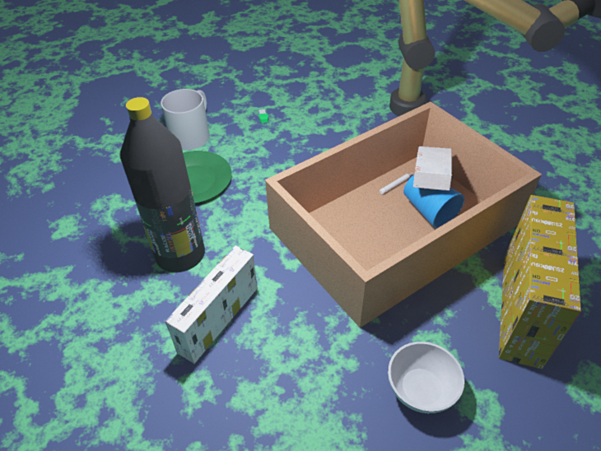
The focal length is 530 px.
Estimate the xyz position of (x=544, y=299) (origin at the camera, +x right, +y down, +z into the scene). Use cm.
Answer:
(31.1, 9.5, 67.5)

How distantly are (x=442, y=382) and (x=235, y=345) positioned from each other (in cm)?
30.9

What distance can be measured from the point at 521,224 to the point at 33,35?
1.375m

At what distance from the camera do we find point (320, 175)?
3.100ft

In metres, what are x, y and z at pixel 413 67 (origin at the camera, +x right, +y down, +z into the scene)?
(0.235, -0.328, 1.105)

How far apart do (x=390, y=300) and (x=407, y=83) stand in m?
0.536

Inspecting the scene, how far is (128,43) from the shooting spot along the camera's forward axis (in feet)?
4.739

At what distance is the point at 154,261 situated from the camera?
925mm

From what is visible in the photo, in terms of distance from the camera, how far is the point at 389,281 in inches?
30.96

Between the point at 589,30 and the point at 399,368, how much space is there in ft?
3.933

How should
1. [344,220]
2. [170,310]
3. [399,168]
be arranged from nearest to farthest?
1. [170,310]
2. [344,220]
3. [399,168]

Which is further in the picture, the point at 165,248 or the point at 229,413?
the point at 165,248

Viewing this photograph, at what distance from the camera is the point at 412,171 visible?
1069 millimetres

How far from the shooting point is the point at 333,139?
3.764ft

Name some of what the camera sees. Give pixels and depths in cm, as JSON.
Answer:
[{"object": "mug", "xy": [187, 122], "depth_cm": 108.0}, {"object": "box", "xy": [539, 282], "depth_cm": 69.4}, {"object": "bowl", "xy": [426, 377], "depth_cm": 76.6}]

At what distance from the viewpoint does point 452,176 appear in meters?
1.052

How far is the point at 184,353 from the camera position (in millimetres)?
785

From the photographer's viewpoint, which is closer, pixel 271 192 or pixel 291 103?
pixel 271 192
